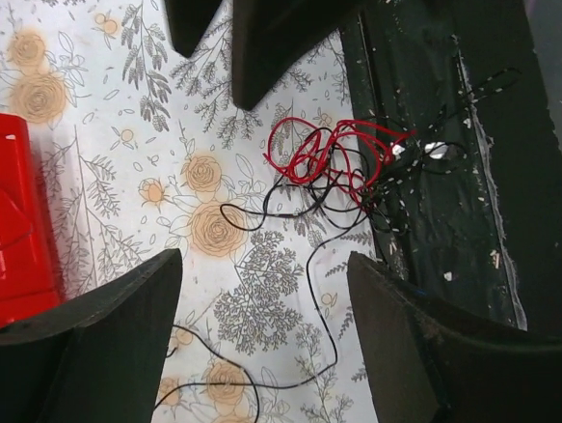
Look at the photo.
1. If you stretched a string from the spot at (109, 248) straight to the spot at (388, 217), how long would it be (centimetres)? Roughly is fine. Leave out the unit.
20
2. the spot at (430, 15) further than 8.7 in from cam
Yes
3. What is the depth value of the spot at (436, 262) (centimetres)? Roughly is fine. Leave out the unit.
27
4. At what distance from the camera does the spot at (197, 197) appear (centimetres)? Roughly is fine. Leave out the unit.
27
